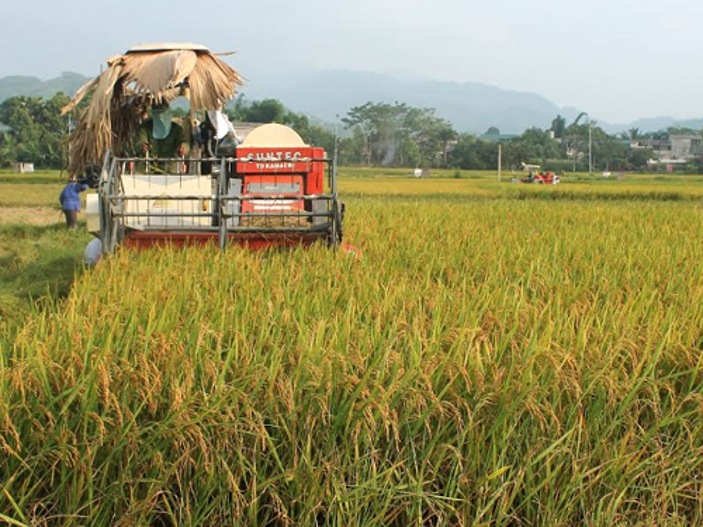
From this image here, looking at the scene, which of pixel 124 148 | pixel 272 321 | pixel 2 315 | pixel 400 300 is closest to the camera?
pixel 272 321

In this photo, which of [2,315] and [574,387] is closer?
[574,387]

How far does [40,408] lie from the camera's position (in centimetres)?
240

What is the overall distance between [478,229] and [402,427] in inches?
244

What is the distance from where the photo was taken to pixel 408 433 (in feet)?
8.20

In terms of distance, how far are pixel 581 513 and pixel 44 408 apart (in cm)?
179

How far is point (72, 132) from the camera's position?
7.21m

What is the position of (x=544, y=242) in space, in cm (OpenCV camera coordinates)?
(188, -21, 730)

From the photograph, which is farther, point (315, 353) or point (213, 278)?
point (213, 278)

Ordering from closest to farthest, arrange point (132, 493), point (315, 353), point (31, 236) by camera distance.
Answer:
point (132, 493) → point (315, 353) → point (31, 236)

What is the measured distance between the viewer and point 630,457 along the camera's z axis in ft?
7.97

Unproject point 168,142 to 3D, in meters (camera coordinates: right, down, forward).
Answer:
(-1.96, -1.29, 8.08)

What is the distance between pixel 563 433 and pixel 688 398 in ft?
1.49

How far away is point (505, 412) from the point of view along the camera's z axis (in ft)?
8.09

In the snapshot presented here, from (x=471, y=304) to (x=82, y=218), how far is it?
14758 millimetres

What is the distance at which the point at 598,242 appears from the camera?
7.25 m

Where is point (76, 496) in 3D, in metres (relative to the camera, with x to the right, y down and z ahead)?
(-0.82, 0.69, 2.29)

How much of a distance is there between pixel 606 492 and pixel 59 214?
1878 cm

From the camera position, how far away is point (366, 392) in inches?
93.7

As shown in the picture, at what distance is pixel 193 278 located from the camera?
4421 mm

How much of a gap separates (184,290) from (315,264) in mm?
1397

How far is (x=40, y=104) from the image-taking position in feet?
207

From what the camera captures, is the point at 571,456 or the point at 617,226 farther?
the point at 617,226
